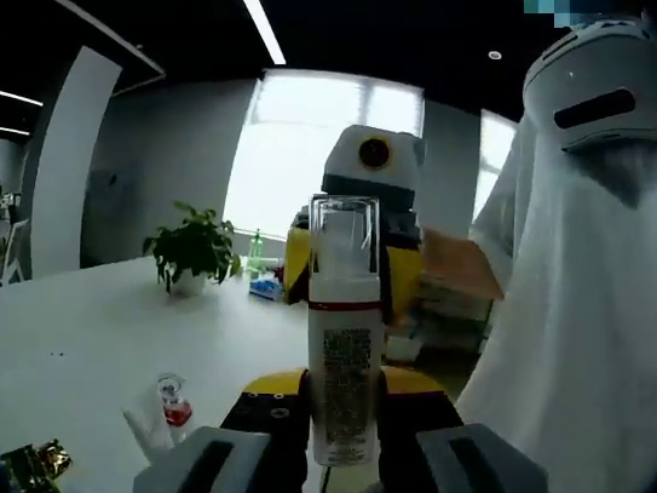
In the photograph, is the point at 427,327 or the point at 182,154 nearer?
the point at 427,327

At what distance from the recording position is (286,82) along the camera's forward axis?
90.90 inches

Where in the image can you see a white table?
[74, 338]

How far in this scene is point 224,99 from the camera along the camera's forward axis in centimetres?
229.7

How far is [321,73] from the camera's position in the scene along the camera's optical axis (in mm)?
2234

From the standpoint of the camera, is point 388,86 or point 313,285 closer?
point 313,285

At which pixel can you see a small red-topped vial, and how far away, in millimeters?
[171, 405], 201 millimeters

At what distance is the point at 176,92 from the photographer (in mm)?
2294

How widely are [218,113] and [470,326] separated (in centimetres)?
347.2

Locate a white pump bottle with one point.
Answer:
(344,326)

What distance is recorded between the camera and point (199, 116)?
2.31 metres

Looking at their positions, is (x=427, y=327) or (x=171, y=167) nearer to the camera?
(x=427, y=327)

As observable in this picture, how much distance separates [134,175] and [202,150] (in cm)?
102.0

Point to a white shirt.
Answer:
(594, 326)

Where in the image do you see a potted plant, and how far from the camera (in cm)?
[192, 252], 83.5 cm

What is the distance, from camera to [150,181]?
2.35 m

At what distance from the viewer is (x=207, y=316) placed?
758mm

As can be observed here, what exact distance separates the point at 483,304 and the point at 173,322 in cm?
264.4

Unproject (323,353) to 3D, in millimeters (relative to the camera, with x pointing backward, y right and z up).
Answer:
(-91, -2, -40)

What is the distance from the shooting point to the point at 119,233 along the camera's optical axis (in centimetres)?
239.2

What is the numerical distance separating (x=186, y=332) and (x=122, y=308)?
27.0 centimetres

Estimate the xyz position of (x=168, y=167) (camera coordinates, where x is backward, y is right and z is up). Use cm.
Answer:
(-234.5, -177.0, 87.9)
